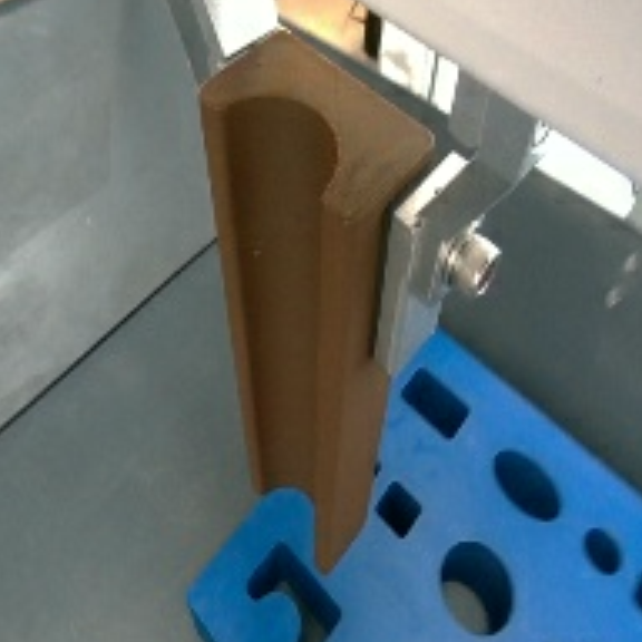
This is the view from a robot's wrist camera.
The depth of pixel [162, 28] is 49.2 centimetres.
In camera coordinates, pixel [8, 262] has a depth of 40.3 centimetres.
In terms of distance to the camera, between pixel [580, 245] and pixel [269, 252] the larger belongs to pixel [580, 245].
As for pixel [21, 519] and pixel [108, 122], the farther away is pixel [108, 122].
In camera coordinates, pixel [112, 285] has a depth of 44.7 centimetres.
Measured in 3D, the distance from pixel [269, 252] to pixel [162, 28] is 40.4 centimetres.
